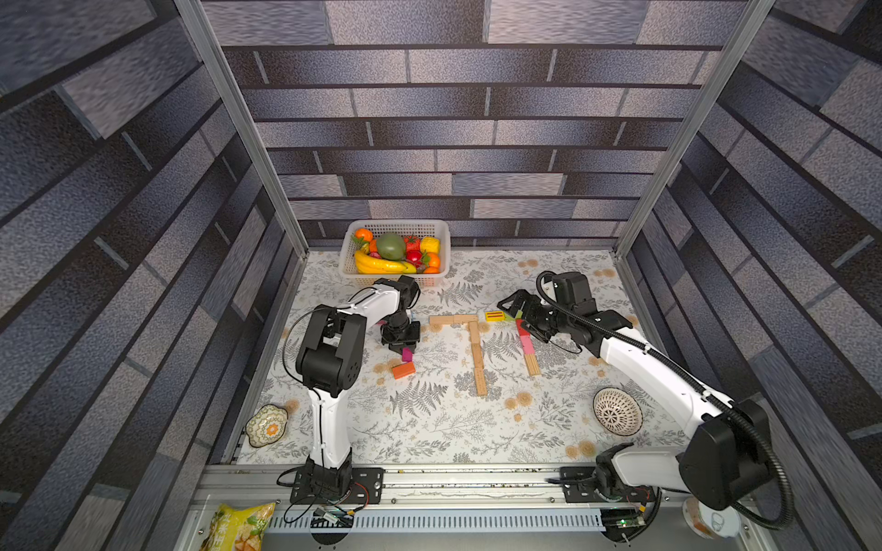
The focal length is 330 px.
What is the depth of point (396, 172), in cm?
104.5
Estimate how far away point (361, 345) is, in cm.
57.5
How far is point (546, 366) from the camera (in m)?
0.942
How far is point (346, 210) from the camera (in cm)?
114.4
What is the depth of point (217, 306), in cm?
80.9
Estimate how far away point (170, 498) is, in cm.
67.7
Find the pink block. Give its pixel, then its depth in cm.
(526, 341), 98.5 cm
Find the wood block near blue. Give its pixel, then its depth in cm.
(474, 327), 101.7 cm
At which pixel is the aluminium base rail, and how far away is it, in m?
(518, 507), 0.734 m
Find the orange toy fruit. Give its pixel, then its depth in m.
(365, 233), 1.150 m
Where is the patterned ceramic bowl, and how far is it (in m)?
(269, 424), 0.838 m
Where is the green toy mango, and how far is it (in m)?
(391, 246), 1.103 m
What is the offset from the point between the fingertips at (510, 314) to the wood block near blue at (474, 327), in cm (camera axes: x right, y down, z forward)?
-7.4, 5.9, 18.4
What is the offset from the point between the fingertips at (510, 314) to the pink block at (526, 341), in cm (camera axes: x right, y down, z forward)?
7.8, 9.6, 15.1
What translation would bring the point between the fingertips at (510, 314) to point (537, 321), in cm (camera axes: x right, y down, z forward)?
4.0, 0.3, -10.3
